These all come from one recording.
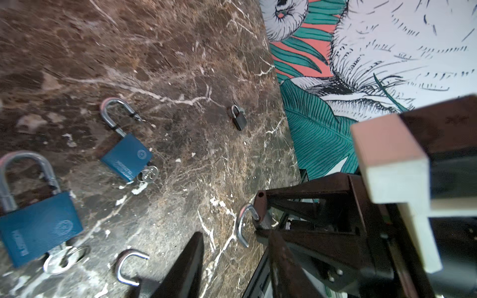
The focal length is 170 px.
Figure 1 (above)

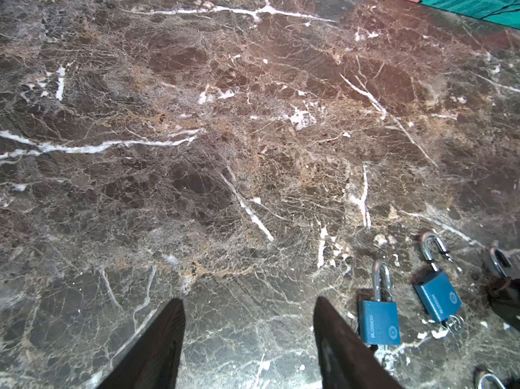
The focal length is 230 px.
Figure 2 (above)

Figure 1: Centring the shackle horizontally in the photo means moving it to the right.
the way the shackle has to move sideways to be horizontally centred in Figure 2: left.
